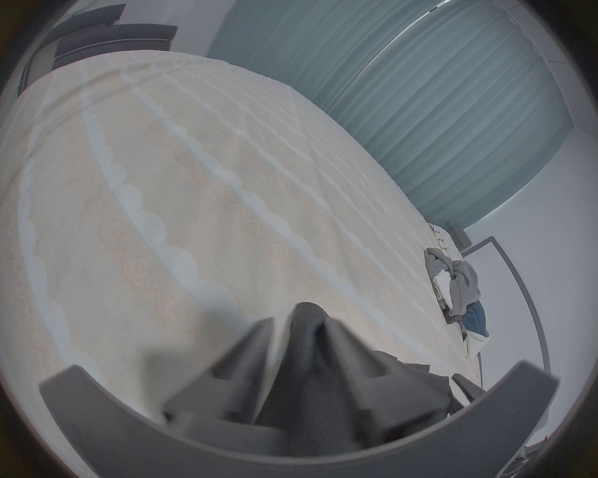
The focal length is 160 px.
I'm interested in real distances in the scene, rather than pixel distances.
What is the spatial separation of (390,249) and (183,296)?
0.955ft

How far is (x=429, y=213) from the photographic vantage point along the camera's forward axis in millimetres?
1269

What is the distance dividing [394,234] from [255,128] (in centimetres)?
33.2

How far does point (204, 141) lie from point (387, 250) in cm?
29.5

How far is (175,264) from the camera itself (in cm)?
7.7

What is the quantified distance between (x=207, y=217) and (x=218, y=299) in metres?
0.055

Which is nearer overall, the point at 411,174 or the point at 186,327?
the point at 186,327

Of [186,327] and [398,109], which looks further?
[398,109]

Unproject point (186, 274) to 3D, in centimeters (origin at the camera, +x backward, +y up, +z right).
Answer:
(-7.8, -1.9, -6.2)

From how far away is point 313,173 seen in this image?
0.226 meters

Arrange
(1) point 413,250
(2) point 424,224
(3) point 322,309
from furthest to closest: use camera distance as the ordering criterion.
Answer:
(2) point 424,224
(1) point 413,250
(3) point 322,309

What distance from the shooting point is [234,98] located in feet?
0.757

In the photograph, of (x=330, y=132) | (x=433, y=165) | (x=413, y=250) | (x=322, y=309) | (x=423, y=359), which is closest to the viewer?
(x=322, y=309)

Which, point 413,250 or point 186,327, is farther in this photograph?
point 413,250

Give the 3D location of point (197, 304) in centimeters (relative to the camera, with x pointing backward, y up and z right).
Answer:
(-7.4, -3.5, -5.3)

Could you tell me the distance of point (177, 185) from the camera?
0.324 ft

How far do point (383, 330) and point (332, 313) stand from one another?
77mm

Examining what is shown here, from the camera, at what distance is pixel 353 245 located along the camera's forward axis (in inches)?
7.45

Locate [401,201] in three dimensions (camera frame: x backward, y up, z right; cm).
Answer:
(-68.1, 18.2, 49.9)

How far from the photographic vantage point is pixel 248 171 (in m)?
0.149

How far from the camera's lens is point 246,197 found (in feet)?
0.429

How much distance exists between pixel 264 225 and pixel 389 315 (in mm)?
171

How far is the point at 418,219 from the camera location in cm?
76.4
